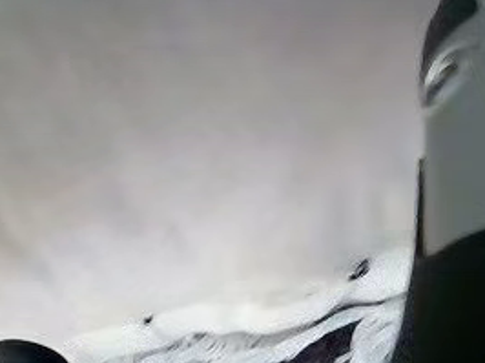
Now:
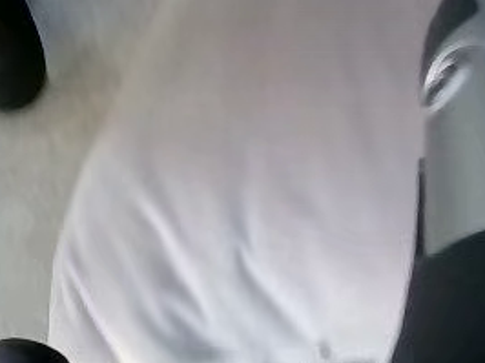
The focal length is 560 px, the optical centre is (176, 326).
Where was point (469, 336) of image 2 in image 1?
on the gripper
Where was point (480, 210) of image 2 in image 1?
on the gripper
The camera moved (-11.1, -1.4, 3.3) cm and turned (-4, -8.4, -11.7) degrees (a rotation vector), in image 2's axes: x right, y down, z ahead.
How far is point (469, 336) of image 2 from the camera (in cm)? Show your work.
Match in image 1: it moves with the camera, so can't triangulate
Depth ≈ 4.8 cm
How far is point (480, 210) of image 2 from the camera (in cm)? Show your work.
Match in image 1: it moves with the camera, so can't triangulate
Depth ≈ 5.3 cm
